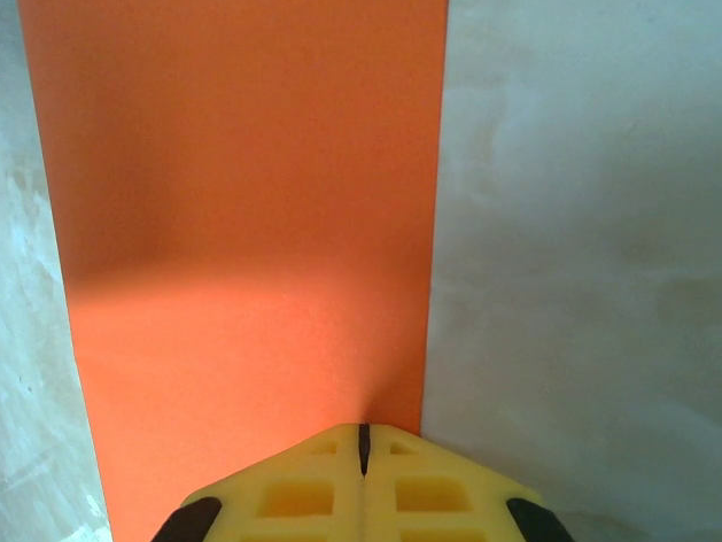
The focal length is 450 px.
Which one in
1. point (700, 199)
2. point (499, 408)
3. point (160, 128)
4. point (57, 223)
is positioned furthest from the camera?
point (57, 223)

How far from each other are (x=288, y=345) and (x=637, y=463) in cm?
6.8

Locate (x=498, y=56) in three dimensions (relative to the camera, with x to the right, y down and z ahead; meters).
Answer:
(0.020, -0.031, 0.065)

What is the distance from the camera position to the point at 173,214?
11.4cm

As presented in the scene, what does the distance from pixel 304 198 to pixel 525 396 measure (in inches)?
2.12

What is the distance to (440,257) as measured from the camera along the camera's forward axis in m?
0.08

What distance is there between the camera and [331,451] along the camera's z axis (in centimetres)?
7.9

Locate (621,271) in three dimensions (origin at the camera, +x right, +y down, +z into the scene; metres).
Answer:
(0.036, 0.000, 0.061)

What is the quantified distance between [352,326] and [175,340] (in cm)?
6.2

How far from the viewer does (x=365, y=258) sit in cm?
8.4

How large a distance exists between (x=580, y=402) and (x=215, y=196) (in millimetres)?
84

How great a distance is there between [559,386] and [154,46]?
0.11 metres

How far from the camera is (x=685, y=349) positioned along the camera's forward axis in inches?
2.32

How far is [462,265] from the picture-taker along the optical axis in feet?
0.24

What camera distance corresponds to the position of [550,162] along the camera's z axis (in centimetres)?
6.4

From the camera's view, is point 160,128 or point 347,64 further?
point 160,128

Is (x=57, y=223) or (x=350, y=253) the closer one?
(x=350, y=253)

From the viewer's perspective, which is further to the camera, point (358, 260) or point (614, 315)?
point (358, 260)

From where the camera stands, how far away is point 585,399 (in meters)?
0.07

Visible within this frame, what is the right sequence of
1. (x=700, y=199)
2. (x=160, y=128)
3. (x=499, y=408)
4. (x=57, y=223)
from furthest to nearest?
(x=57, y=223) → (x=160, y=128) → (x=499, y=408) → (x=700, y=199)

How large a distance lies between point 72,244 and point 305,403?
0.10 m

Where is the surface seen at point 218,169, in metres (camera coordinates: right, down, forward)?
(-0.032, -0.023, 0.101)

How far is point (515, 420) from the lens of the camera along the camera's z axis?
2.94 inches
